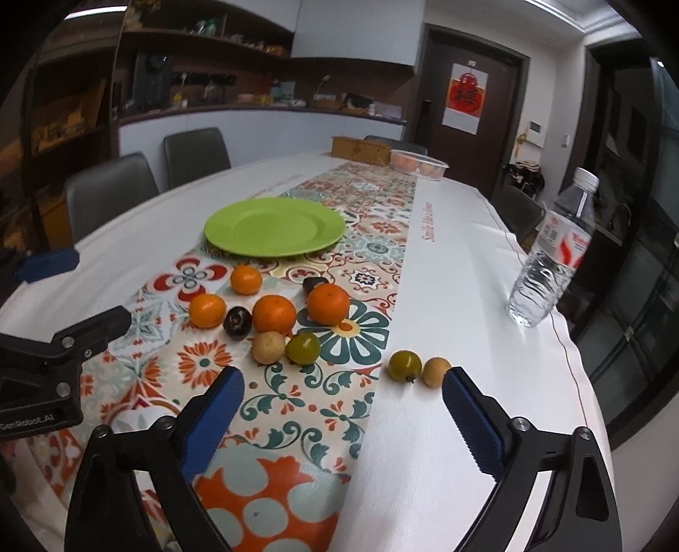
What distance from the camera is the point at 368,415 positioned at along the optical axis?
0.183 metres

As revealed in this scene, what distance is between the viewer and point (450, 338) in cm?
26.0

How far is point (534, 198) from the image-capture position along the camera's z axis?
1635 millimetres

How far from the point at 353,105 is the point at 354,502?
93.70 inches

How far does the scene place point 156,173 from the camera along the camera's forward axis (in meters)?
0.839

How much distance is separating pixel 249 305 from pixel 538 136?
8.424 feet

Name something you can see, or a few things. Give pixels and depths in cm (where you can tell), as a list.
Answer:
- dark plum [238, 322]: 21.1 cm
- oranges [274, 313]: 21.3 cm
- white tablecloth [466, 272]: 38.2 cm
- water bottle [547, 263]

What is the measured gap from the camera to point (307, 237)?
37.9 centimetres

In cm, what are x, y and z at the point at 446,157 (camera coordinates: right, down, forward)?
(95.9, -125.7, 207.2)

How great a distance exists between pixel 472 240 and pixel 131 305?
59.5 centimetres

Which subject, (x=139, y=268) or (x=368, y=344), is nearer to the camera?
(x=368, y=344)

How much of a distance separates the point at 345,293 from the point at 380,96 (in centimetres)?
227.1

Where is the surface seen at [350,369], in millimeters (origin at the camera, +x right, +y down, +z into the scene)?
(6, 65, 216)

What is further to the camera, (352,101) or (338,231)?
(352,101)

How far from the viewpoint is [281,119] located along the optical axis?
1614 millimetres

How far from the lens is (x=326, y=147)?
1.913 m

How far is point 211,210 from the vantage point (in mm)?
447

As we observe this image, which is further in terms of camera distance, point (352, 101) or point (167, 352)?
point (352, 101)
